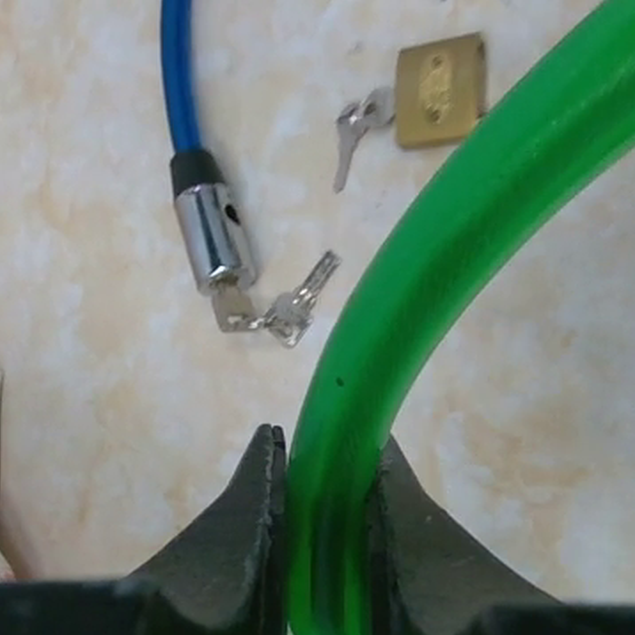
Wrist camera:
How much jaw opening does the brass padlock at (442, 66) require?
[A] 32 mm
[B] 57 mm
[C] 18 mm
[D] 101 mm
=> [A] 32 mm
Could you estimate how far the brass padlock at (442, 66) is from the camera?
[A] 433 mm
[B] 169 mm
[C] 270 mm
[D] 694 mm
=> [C] 270 mm
